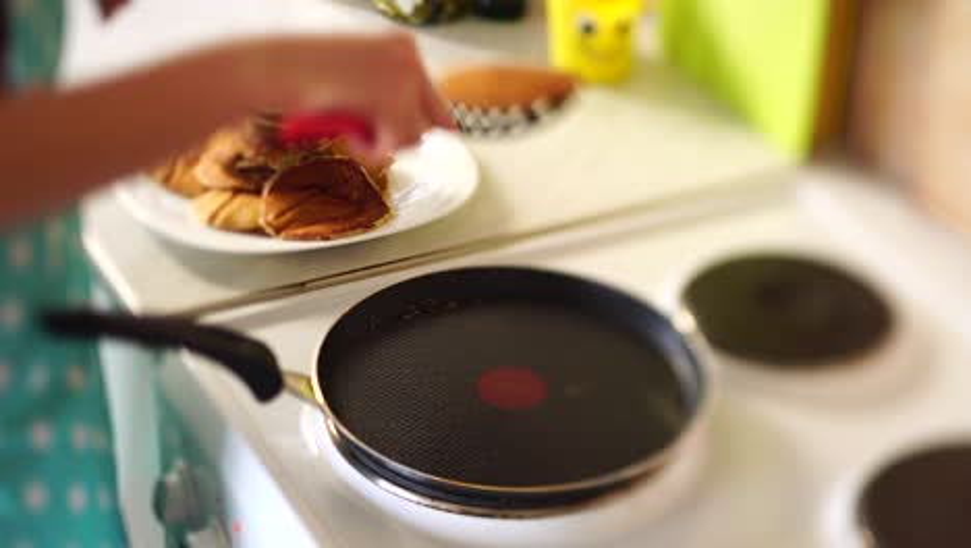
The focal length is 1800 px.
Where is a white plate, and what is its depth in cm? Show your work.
Pixel: (411, 202)
Endpoints: (142, 223), (478, 177)
Span in pixels = √((478 - 142)² + (223 - 177)²) = 339 px
True span ≈ 23.6 cm
Depth = focal length · true span / span in pixels = 1800 · 23.6 / 339 = 125.3 cm
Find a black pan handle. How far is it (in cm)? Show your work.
Pixel: (173, 337)
Endpoints: (42, 314), (279, 368)
Span in pixels = √((279 - 42)² + (368 - 314)²) = 243 px
True span ≈ 14.1 cm
Depth = focal length · true span / span in pixels = 1800 · 14.1 / 243 = 104.4 cm
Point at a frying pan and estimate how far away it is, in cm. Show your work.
Pixel: (474, 387)
Endpoints: (50, 331), (704, 405)
Span in pixels = √((704 - 50)² + (405 - 331)²) = 658 px
True span ≈ 44.8 cm
Depth = focal length · true span / span in pixels = 1800 · 44.8 / 658 = 122.6 cm
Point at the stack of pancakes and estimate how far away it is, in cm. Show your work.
Pixel: (276, 185)
Endpoints: (156, 169), (386, 204)
Span in pixels = √((386 - 156)² + (204 - 169)²) = 233 px
True span ≈ 15.3 cm
Depth = focal length · true span / span in pixels = 1800 · 15.3 / 233 = 118.2 cm
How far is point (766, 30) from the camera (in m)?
1.448
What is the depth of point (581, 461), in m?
1.184
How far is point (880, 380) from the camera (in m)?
1.229
